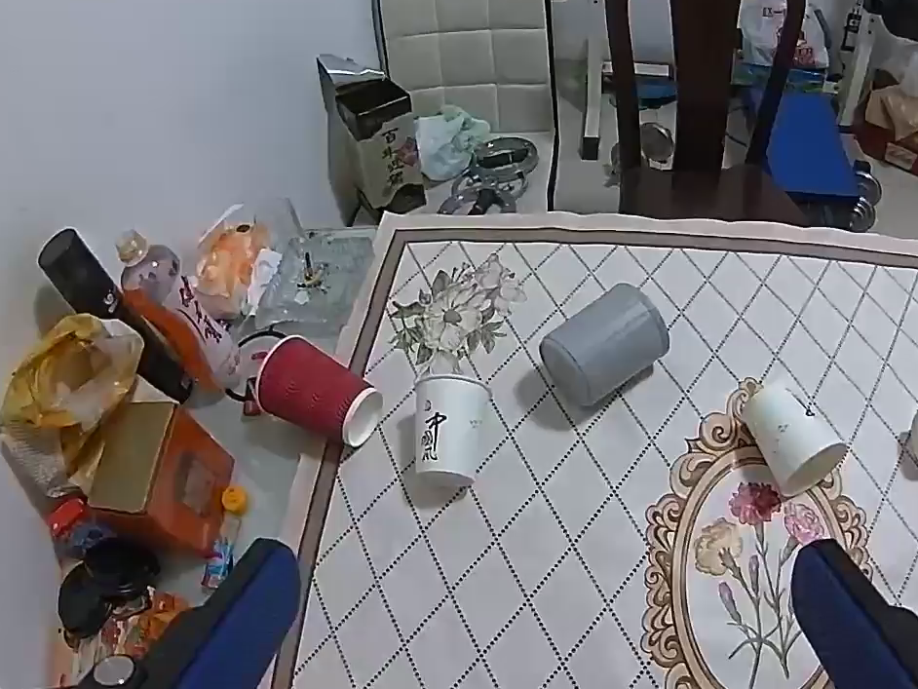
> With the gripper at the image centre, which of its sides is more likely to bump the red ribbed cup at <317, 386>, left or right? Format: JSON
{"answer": "left"}
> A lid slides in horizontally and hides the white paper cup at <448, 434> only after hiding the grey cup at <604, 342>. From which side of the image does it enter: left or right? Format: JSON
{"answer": "right"}
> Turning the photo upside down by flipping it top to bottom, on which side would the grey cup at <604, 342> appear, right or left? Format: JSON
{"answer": "right"}
